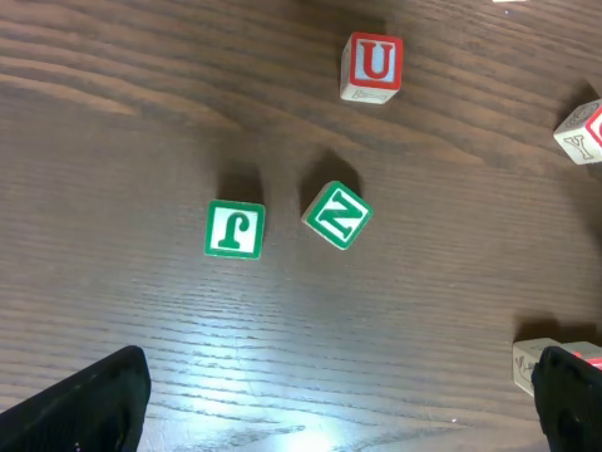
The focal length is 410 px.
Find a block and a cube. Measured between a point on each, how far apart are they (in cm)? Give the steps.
Block: at (598, 129), depth ≈ 25.4 cm
Cube: at (236, 219), depth ≈ 22.0 cm
Gap in the image plane ≈ 22.6 cm
Depth gap = 25.4 − 22.0 = 3.4 cm
Total distance = √(gap in the image plane² + depth gap²) = √(22.6² + 3.4²) = 22.9 cm
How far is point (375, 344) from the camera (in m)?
0.27
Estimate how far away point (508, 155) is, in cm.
27.8
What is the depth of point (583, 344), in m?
0.29
